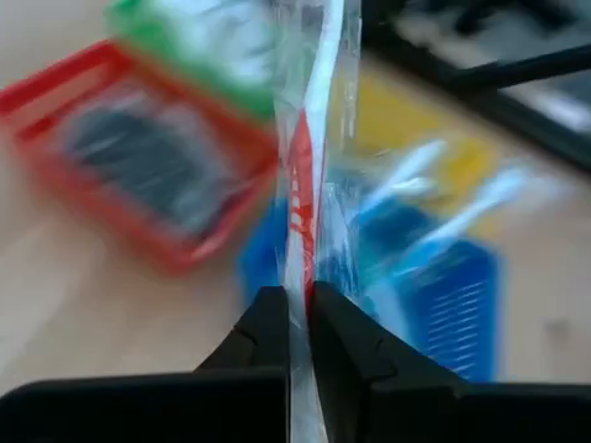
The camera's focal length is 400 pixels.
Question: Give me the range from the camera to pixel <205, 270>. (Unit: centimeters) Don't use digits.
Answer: Twenty-six centimetres.

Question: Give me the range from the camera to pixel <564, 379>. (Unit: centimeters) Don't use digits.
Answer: Thirty-two centimetres.

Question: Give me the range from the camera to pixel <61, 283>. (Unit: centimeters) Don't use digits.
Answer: Twenty-two centimetres.

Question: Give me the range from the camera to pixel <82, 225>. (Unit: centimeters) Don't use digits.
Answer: Twenty-four centimetres.

